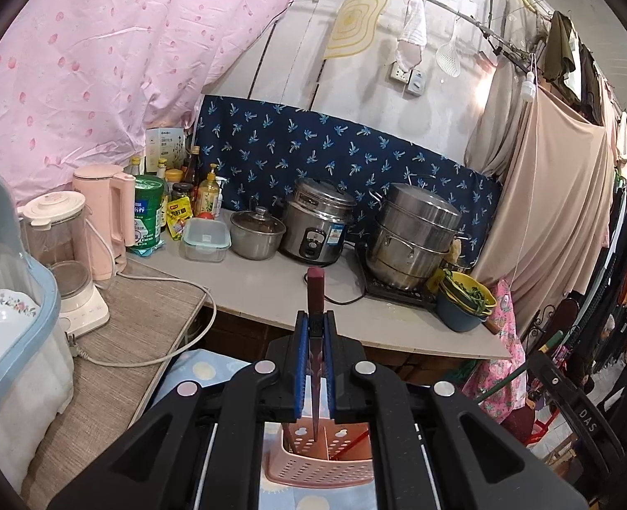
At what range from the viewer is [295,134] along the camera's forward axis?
945 mm

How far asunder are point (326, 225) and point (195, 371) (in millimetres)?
577

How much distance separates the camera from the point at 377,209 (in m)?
1.08

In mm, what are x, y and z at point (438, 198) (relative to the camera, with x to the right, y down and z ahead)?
(397, -180, 728)

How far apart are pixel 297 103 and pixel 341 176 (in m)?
0.39

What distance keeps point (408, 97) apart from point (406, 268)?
806 mm

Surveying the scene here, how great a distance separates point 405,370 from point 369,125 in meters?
1.04

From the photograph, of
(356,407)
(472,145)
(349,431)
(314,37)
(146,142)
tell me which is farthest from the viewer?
(472,145)

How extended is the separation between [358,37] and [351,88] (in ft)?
0.99

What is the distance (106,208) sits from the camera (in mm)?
388

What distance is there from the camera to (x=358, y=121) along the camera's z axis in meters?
1.01

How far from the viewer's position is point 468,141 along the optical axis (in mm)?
1026

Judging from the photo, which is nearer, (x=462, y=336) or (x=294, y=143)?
(x=462, y=336)

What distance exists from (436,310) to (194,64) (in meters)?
1.24

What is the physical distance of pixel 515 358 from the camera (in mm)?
792

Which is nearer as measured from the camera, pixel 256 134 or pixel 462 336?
pixel 462 336

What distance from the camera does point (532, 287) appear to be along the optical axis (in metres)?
1.00

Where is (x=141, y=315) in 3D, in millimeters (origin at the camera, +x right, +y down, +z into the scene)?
(-340, 121, 411)

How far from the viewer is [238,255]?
0.80 meters

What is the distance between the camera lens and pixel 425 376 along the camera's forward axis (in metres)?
0.86

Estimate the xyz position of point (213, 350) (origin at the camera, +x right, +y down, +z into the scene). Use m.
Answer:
(-0.343, 0.329, 0.782)

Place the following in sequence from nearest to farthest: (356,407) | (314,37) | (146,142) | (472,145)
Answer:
(356,407) → (146,142) → (314,37) → (472,145)

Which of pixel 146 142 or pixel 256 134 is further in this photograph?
pixel 256 134
